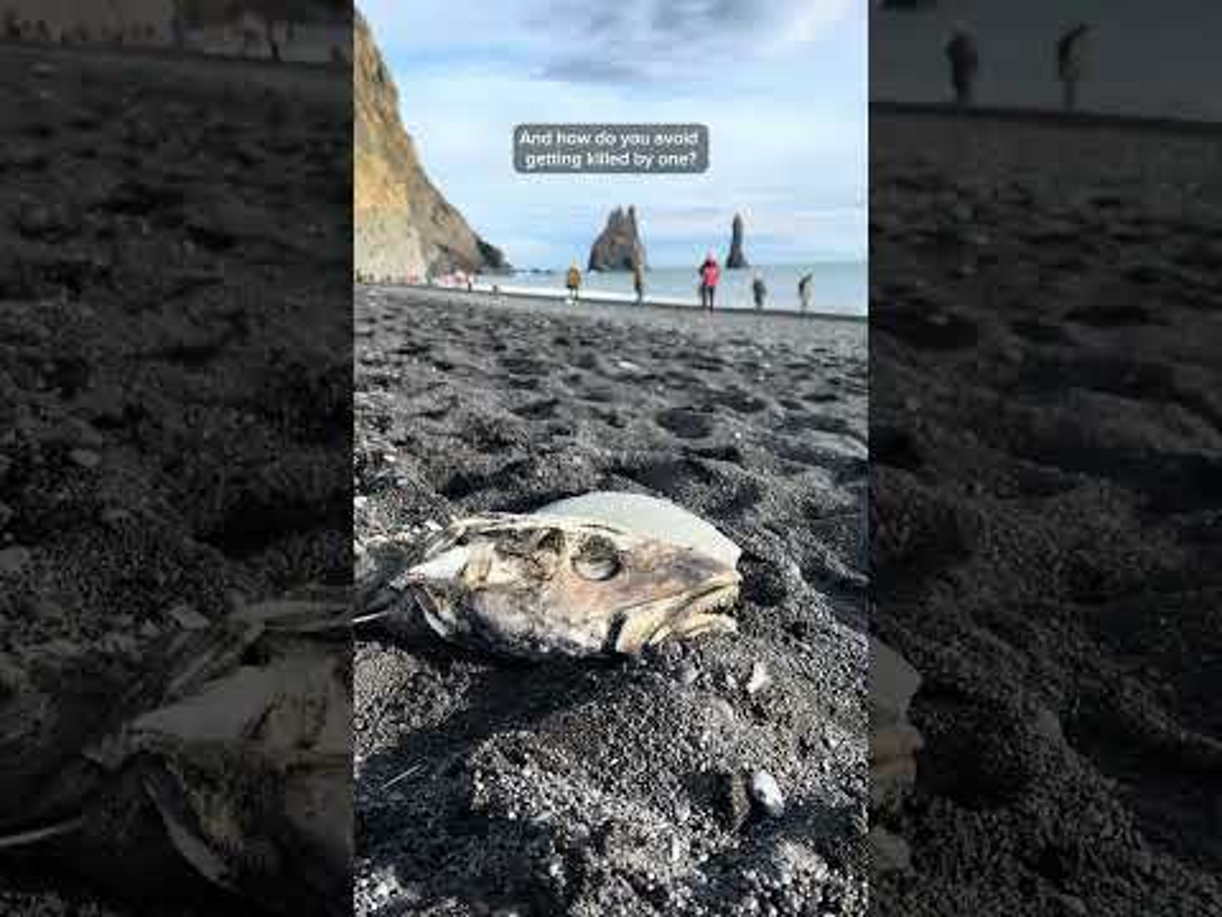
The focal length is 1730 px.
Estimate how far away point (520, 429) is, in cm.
130.2
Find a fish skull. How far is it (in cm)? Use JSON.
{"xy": [566, 587], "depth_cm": 101.6}
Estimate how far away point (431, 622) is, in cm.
102.4
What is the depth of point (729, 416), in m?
1.293
